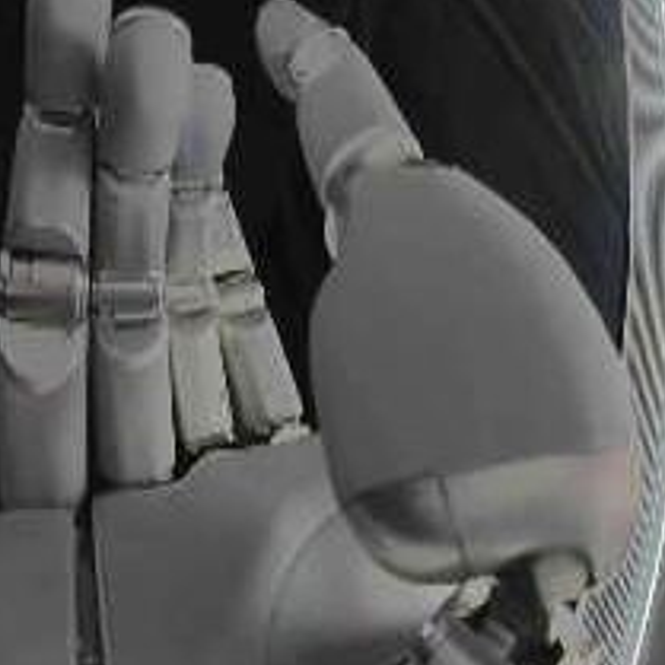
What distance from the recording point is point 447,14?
76.5cm

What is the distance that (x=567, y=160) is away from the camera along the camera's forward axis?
1005mm

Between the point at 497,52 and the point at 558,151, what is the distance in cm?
28.1

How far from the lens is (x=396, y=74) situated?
0.691m

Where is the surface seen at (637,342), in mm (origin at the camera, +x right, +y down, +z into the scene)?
(916, 74, 1129)

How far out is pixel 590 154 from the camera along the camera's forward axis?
1.084 metres

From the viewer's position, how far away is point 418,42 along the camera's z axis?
721 millimetres

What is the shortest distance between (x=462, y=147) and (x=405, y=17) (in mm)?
234

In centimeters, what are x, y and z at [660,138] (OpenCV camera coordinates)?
(120.7, -48.1, 122.7)

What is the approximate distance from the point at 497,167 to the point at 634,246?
0.681 m

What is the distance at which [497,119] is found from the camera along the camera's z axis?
0.847m

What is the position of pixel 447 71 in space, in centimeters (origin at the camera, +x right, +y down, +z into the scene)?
(23.5, -40.6, 76.3)

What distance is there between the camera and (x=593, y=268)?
3.506 feet

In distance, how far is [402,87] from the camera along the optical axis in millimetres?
697

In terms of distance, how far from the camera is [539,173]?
92.7 cm

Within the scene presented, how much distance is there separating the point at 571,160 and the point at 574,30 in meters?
0.405

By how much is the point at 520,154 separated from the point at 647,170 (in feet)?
2.440
